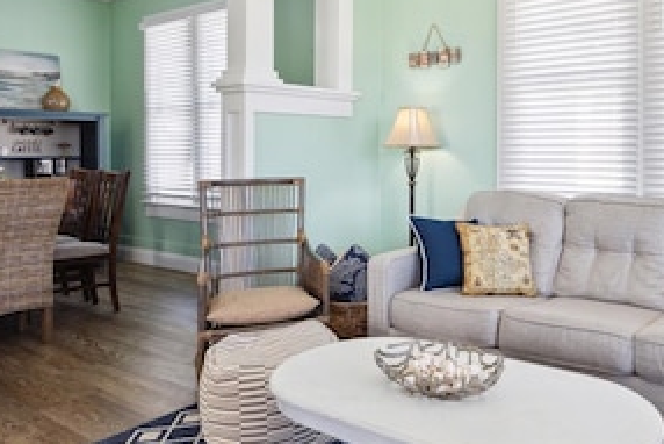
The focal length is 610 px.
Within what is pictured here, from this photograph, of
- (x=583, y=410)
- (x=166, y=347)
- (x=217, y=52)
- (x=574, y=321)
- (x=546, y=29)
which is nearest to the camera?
(x=583, y=410)

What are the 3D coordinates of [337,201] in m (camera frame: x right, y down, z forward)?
(0.08, -0.16, 4.36)

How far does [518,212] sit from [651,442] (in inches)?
76.4

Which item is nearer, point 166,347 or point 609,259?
point 609,259

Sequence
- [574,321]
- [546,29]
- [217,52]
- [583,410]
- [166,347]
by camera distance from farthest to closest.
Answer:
[217,52]
[166,347]
[546,29]
[574,321]
[583,410]

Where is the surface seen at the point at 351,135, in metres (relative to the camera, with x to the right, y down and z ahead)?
(0.17, -0.62, 4.40)

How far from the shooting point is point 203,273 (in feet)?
10.8

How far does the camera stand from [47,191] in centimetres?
407

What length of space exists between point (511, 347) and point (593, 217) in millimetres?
841

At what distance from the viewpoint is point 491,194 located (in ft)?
11.3

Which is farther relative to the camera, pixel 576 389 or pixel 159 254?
pixel 159 254

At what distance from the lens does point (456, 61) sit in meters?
3.99

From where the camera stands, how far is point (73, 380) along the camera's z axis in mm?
3632

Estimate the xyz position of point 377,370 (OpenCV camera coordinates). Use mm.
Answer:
(166, 473, 2053)

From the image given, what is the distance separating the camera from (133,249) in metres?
7.14

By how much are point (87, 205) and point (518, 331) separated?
3.87 m

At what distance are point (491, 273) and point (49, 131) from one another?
547cm

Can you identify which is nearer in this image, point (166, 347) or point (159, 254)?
point (166, 347)

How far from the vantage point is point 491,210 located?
336 cm

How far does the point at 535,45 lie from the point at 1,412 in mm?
3275

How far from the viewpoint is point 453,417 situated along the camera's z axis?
5.40 ft

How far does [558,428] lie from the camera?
152 cm

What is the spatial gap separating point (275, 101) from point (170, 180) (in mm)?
2961
